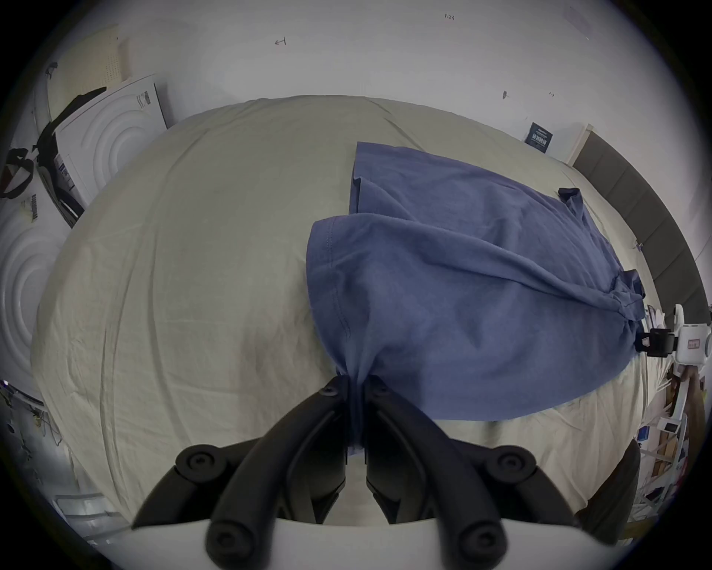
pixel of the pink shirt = Not in view.
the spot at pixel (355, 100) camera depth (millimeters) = 507
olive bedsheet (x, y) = (191, 290)
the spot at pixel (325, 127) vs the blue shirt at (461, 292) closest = blue shirt at (461, 292)
